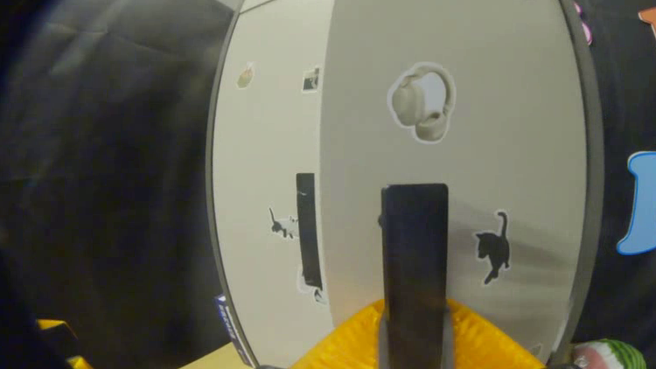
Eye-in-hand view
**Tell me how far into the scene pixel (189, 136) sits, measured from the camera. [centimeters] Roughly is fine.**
43 cm

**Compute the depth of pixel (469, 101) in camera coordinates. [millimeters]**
148 mm

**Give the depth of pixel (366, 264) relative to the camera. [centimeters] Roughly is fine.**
14 cm

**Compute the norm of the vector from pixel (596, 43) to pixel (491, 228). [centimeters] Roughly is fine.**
76 cm

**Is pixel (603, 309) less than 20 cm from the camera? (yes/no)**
no

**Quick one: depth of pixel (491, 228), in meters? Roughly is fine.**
0.15 m

